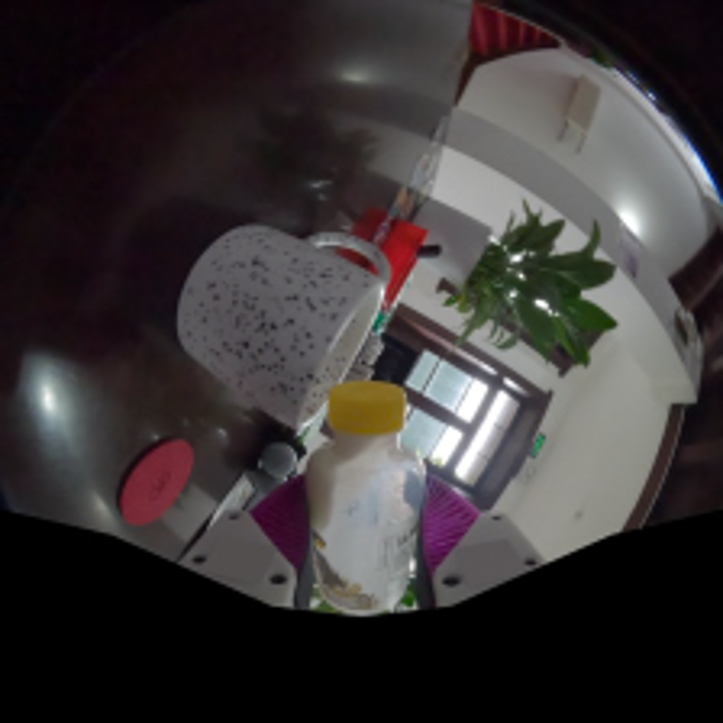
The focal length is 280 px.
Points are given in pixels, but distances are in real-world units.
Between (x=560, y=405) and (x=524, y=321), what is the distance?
11.904ft

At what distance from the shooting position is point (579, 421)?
8.986ft

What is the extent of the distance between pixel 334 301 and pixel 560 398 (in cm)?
411.9

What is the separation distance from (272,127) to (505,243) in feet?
1.92

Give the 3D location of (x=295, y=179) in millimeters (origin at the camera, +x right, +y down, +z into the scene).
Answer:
(-40, -109, 141)

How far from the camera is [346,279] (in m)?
0.12

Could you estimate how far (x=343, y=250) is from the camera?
0.972 ft

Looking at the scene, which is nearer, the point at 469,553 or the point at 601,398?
the point at 469,553

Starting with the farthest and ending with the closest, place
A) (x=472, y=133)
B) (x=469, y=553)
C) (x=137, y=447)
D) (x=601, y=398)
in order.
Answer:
(x=601, y=398) → (x=472, y=133) → (x=137, y=447) → (x=469, y=553)

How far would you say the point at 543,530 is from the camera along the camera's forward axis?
223.9 centimetres

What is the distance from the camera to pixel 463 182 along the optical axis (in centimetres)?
109.2

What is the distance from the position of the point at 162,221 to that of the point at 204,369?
110 mm

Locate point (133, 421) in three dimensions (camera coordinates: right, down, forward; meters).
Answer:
(-0.124, 0.033, 0.111)

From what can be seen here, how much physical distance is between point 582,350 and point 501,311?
0.683 feet

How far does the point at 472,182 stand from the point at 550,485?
3.38m

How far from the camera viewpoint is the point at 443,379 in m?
3.66

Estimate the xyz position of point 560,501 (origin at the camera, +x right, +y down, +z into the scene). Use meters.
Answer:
(2.258, 1.617, 2.295)

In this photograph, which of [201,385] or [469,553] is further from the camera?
[201,385]

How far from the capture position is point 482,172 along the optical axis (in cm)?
95.8

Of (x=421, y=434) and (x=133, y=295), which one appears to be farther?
(x=421, y=434)

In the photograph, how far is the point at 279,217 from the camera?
0.15 m

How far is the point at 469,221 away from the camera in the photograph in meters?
0.51

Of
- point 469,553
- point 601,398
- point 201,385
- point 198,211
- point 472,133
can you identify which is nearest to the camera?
point 469,553
